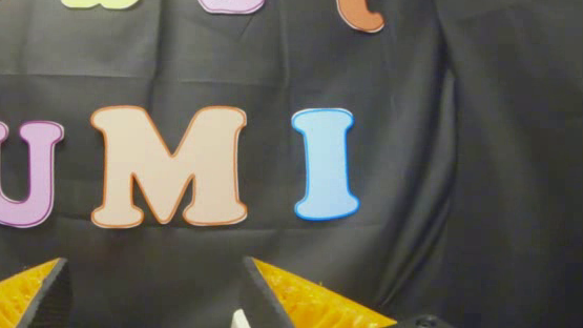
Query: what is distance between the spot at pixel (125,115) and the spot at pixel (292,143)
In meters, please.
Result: 0.420 meters.
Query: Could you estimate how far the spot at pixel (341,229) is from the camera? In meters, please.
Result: 0.857 meters.
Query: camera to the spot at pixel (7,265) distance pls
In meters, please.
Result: 0.567 meters.
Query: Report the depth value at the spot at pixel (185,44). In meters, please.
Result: 0.785 meters.
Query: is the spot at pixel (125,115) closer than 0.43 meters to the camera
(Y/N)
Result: N.
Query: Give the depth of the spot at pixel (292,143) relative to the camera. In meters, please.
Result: 0.858 meters.
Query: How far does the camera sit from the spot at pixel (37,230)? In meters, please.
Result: 0.612 meters.
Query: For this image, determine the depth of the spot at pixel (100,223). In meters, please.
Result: 0.669 meters.
